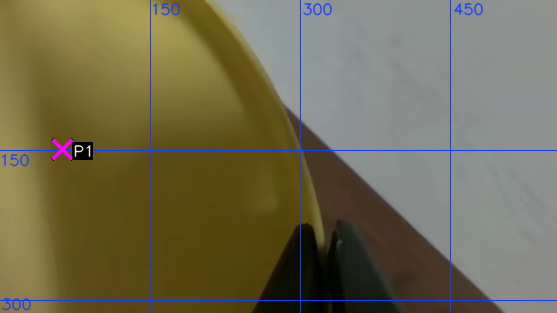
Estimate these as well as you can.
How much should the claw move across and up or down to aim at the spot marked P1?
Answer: 6.9 cm left, then 0.4 cm up
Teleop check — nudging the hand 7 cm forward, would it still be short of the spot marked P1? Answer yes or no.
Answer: no
